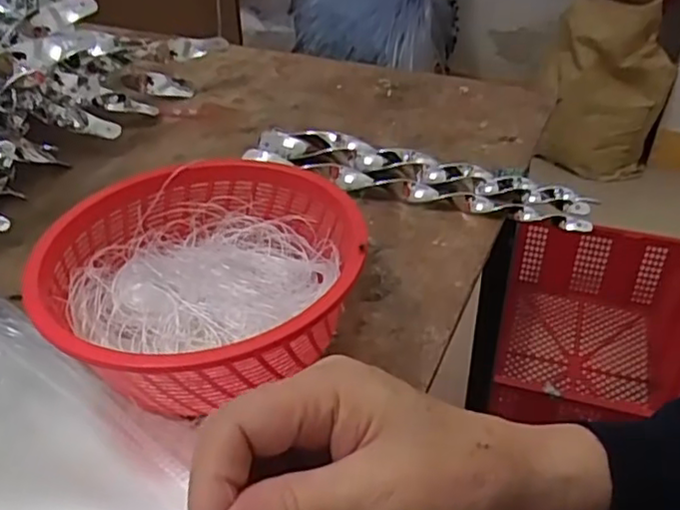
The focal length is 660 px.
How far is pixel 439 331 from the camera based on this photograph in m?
0.41

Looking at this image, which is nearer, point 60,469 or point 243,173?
point 60,469

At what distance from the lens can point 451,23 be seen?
199.8cm

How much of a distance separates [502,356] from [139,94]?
95.6 centimetres

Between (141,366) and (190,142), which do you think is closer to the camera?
(141,366)

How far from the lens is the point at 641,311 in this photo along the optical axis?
1.43m

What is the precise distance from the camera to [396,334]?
1.352ft

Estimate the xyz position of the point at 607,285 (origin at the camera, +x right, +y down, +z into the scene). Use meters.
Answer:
(0.595, 0.069, 1.437)

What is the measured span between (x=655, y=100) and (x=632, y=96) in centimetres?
7.0

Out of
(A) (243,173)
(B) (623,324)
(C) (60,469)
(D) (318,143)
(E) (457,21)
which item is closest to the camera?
(C) (60,469)

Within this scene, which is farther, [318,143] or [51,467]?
[318,143]

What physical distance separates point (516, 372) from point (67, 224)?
1126 mm

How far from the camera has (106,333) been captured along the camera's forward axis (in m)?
0.38

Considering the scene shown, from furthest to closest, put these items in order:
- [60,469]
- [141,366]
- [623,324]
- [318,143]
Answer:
1. [623,324]
2. [318,143]
3. [60,469]
4. [141,366]

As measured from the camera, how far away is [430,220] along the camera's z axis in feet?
1.67

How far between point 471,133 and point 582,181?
137.2cm

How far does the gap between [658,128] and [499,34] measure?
574 mm

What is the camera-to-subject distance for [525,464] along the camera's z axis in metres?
0.23

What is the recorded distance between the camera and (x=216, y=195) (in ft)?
1.46

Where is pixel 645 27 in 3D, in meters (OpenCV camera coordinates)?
(0.818, -0.609, 1.743)

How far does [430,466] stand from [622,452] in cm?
12.1

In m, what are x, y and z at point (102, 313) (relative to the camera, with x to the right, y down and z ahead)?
(-0.138, 0.034, 0.384)

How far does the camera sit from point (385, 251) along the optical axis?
477 millimetres
